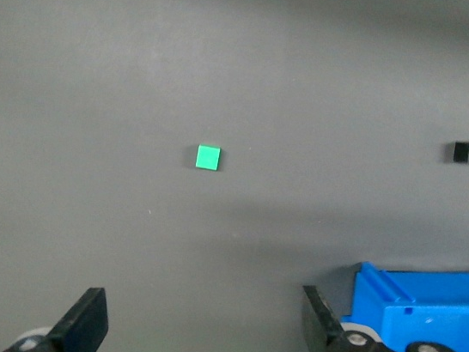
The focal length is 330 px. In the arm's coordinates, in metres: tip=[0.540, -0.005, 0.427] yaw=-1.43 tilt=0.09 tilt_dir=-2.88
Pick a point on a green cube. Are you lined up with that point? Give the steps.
Green cube: at (209, 154)
Spot straight below the gripper: (217, 175)
Error right in the picture ≈ -0.014 m
Error up in the picture ≈ 0.039 m
Picture right, in the arm's axes = (cos(yaw), sin(yaw)) = (cos(-1.43), sin(-1.43)) = (0.140, -0.990)
Picture up, in the arm's axes = (-sin(yaw), cos(yaw)) = (0.990, 0.140)
Move = error right × picture right + error up × picture up = -0.014 × (0.140, -0.990) + 0.039 × (0.990, 0.140) = (0.037, 0.019) m
New position = tip + move = (0.540, -0.005) + (0.037, 0.019) = (0.577, 0.014) m
Length of the move = √(0.037² + 0.019²) = 0.042 m
Lined up (within 0.02 m)? 0.042 ≥ 0.02, so no
